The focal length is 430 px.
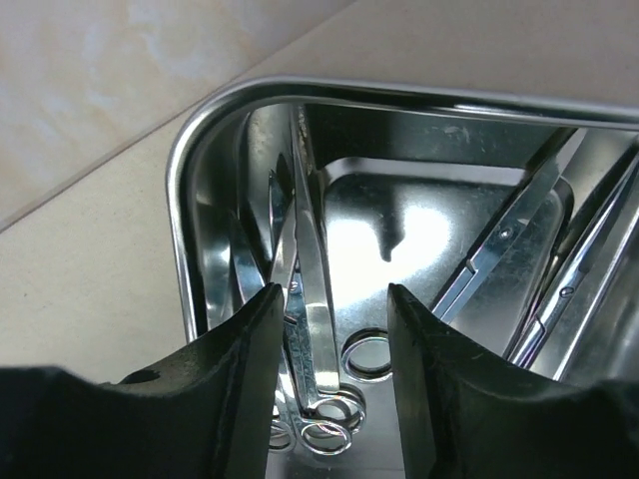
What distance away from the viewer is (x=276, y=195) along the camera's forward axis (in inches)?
5.90

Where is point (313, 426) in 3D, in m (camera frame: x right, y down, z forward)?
(-0.003, 0.091, 0.210)

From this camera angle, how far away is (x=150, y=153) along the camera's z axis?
0.146 meters

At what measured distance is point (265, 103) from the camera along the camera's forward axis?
0.100m

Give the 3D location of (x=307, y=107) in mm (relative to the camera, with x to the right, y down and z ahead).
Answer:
(-4, -41, 134)

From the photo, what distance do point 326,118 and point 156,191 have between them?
0.065m

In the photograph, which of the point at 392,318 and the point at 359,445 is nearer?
the point at 392,318

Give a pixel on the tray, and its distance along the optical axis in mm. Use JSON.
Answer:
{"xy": [204, 150], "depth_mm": 109}

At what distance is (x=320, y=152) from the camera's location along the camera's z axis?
0.468 ft

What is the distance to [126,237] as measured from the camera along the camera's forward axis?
0.531 ft

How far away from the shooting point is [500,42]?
125 mm

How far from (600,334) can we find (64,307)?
223 mm

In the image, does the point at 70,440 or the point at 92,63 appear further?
the point at 92,63

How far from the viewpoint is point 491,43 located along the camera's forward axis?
0.126m

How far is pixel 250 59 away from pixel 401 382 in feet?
0.342

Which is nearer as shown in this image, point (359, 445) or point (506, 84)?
point (506, 84)

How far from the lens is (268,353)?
0.115m

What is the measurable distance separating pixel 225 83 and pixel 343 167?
0.046 metres
